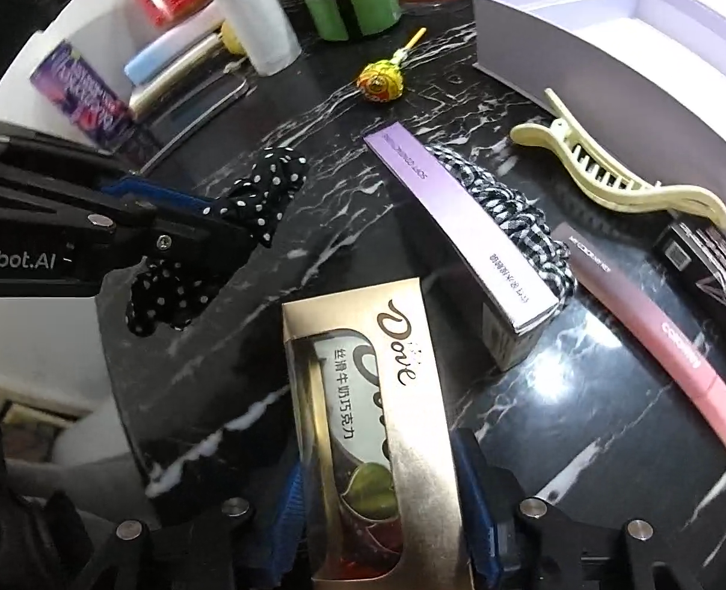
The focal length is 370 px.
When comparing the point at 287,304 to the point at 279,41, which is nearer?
the point at 287,304

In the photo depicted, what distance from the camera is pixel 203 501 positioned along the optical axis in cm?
13.9

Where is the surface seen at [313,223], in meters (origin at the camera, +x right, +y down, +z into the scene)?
(-0.025, -0.036, 0.182)

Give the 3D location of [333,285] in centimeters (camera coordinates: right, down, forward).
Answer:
(-1.3, -0.4, 16.4)

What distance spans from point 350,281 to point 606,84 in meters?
0.155

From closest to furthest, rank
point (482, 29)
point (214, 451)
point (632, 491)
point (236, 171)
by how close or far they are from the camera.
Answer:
point (632, 491) < point (214, 451) < point (482, 29) < point (236, 171)

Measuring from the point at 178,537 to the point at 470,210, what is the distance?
11.4 centimetres

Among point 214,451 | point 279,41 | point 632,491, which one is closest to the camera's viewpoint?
point 632,491

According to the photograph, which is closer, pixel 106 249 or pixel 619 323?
pixel 106 249

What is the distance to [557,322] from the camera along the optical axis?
131 millimetres

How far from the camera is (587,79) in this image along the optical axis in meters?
0.134

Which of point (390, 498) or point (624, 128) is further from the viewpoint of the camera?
point (624, 128)

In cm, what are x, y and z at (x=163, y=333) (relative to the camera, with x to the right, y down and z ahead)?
(-11.1, 1.8, 18.3)

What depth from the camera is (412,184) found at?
0.113 m

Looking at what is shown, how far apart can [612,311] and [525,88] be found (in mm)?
140

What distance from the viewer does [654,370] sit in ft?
0.365

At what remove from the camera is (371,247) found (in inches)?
6.57

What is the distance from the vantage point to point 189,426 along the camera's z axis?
15.7cm

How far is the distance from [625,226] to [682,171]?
0.041 m

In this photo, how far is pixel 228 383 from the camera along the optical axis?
15.9 cm

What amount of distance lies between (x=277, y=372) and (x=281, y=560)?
0.095 metres

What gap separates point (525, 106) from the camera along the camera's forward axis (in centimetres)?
18.1

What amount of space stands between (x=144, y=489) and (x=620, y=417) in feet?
0.738
